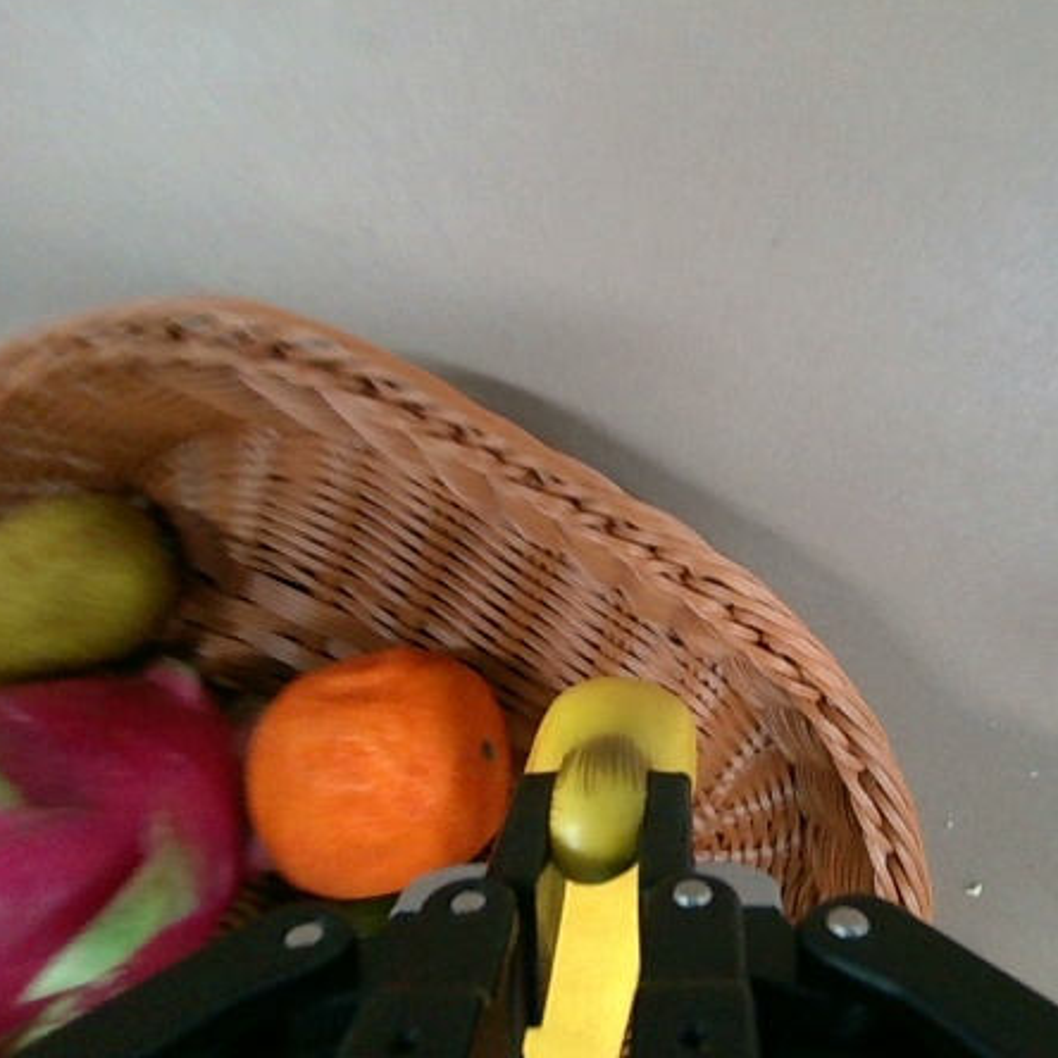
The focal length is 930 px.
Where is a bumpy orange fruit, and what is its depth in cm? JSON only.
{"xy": [377, 770], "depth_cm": 25.2}
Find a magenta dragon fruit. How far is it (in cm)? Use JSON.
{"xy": [44, 832], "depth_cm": 22.2}
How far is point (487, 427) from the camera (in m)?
0.24
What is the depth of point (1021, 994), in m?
0.10
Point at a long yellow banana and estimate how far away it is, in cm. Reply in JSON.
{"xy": [604, 856], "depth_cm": 14.0}
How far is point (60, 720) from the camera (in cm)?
24.6
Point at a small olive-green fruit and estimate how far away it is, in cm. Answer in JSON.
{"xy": [44, 584], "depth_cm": 27.0}
